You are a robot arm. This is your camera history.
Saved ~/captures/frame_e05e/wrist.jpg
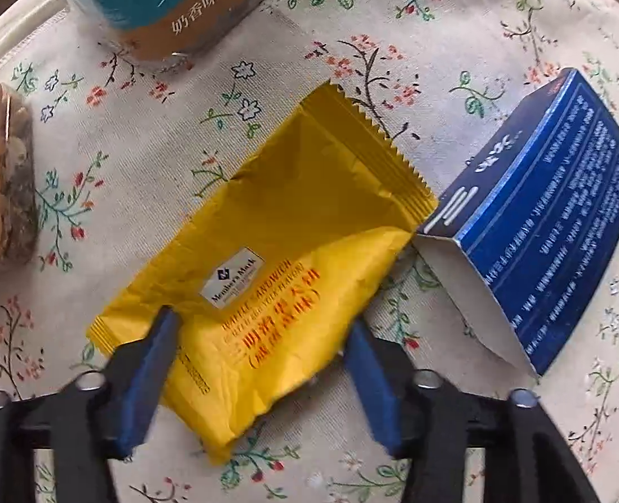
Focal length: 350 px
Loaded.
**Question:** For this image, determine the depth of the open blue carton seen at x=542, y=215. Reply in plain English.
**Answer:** As far as I can tell, the open blue carton seen at x=542, y=215 is 0.089 metres from the camera.

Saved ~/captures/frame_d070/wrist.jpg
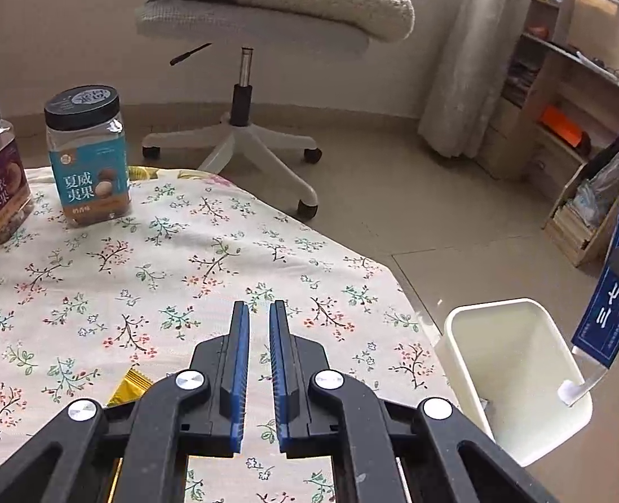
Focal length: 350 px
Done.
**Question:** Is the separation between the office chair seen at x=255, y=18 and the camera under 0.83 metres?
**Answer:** yes

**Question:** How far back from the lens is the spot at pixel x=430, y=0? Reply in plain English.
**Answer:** The picture puts the spot at pixel x=430, y=0 at a depth of 1.148 metres.

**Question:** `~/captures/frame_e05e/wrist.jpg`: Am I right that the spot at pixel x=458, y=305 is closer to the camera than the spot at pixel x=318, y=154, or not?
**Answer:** no

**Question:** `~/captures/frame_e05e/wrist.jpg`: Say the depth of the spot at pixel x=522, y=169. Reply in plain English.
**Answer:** The distance between the lens and the spot at pixel x=522, y=169 is 0.089 metres.

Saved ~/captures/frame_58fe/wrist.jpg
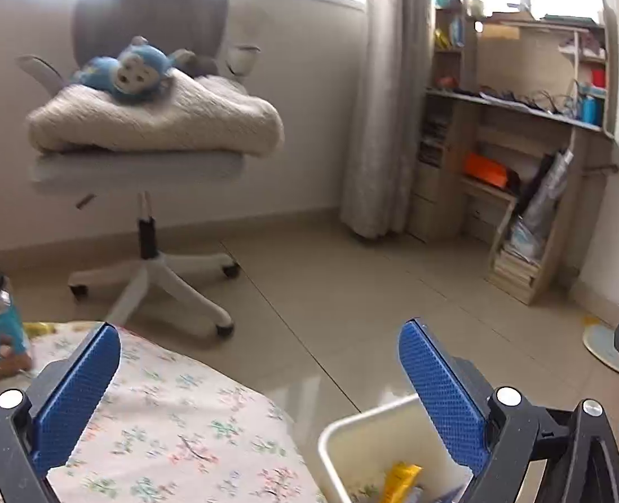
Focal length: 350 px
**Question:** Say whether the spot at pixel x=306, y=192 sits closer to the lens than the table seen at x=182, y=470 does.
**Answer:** no

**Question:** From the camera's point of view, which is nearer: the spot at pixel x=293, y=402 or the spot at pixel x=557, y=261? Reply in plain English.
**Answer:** When the spot at pixel x=293, y=402 and the spot at pixel x=557, y=261 are compared by distance to the camera, the closer is the spot at pixel x=293, y=402.

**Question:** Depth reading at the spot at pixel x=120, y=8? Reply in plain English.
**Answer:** Measured from the camera, the spot at pixel x=120, y=8 is 0.772 metres away.

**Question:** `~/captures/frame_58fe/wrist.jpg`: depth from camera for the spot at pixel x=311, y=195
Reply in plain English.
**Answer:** The z-distance from the camera to the spot at pixel x=311, y=195 is 1.615 metres.

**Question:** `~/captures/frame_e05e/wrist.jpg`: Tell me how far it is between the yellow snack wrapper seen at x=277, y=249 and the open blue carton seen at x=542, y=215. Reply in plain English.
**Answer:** A straight line from the yellow snack wrapper seen at x=277, y=249 to the open blue carton seen at x=542, y=215 would be 0.086 metres long.

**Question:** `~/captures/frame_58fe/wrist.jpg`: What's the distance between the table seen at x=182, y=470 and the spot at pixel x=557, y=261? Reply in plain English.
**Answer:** A string stretched from the table seen at x=182, y=470 to the spot at pixel x=557, y=261 would measure 1.498 metres.

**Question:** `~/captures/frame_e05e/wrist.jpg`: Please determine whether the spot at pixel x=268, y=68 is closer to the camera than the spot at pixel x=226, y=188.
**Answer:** no

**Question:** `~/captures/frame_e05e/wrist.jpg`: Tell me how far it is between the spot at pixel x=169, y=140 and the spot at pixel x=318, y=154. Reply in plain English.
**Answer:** The spot at pixel x=169, y=140 and the spot at pixel x=318, y=154 sit about 0.064 metres from each other.

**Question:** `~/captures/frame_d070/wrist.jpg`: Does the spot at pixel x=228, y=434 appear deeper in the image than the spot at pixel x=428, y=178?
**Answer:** no

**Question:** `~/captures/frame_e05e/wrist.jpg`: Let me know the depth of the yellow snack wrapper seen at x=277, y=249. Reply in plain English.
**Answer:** The camera is separated from the yellow snack wrapper seen at x=277, y=249 by 0.111 metres.

